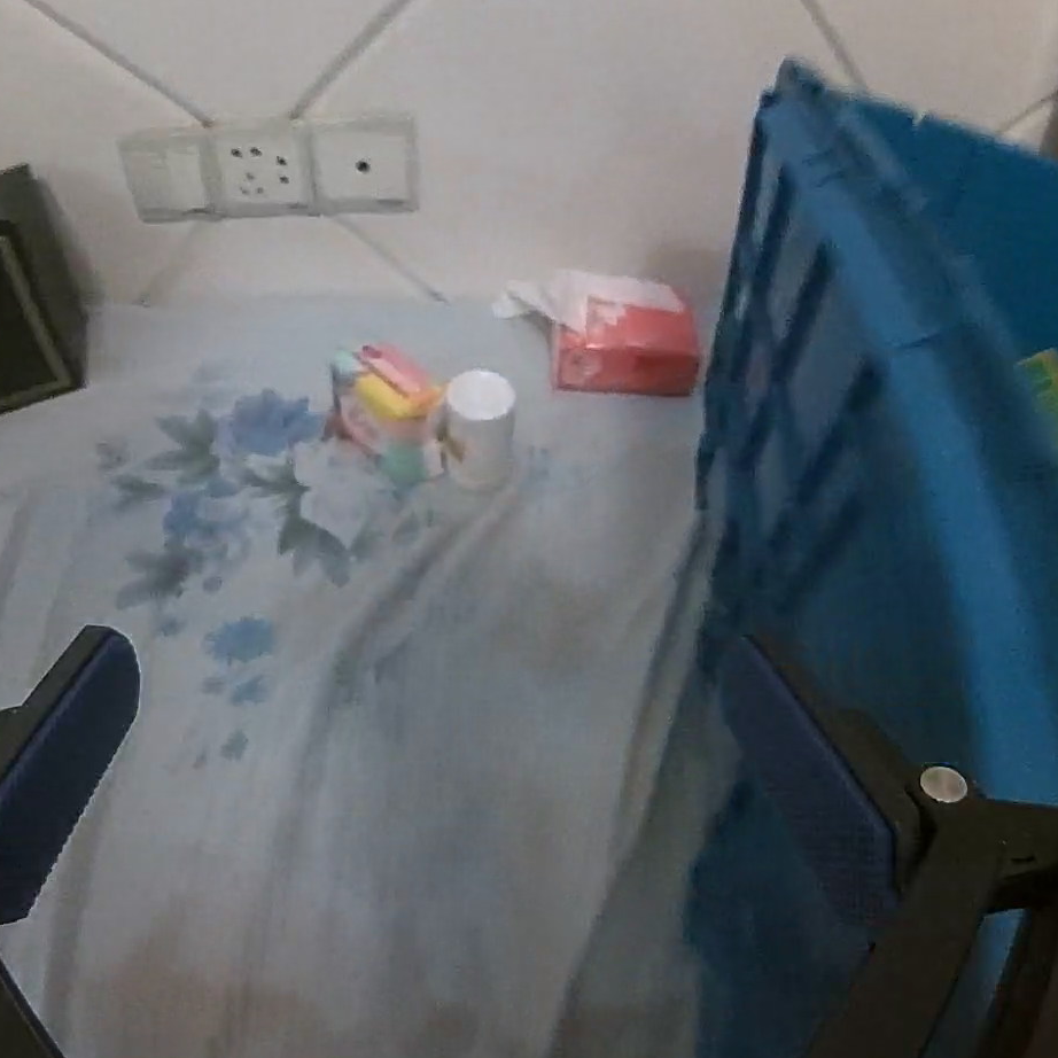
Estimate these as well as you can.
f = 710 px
Which is at less depth: the red tissue box or the white bottle? The white bottle.
Grasp planning: width of the white bottle? 4.7 cm.
Check the length of the white bottle. 8.2 cm.
Depth estimate for the blue crate, please. 14.2 cm.
